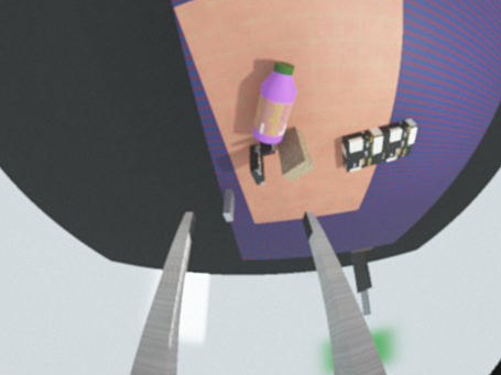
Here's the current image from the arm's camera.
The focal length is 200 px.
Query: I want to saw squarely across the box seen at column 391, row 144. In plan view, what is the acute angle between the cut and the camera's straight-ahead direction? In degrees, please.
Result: 21
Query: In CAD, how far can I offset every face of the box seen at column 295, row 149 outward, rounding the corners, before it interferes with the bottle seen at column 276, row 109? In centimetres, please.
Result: 1.7
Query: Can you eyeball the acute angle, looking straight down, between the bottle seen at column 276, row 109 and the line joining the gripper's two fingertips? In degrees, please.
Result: 85
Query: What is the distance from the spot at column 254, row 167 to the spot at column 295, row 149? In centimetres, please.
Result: 8.1
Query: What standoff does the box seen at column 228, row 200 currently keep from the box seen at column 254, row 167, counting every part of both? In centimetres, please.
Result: 12.1
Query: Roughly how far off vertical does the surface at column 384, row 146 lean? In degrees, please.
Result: 90
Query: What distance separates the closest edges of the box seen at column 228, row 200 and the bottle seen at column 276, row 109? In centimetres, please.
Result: 20.6
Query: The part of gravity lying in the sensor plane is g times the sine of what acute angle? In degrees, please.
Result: 52
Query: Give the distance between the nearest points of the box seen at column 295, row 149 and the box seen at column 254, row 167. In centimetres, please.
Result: 3.9
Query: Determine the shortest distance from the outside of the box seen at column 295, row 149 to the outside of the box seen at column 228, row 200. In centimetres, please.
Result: 18.7
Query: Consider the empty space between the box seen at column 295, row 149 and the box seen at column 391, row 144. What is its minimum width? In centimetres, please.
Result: 8.7
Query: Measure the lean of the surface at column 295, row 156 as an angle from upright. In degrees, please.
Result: 0
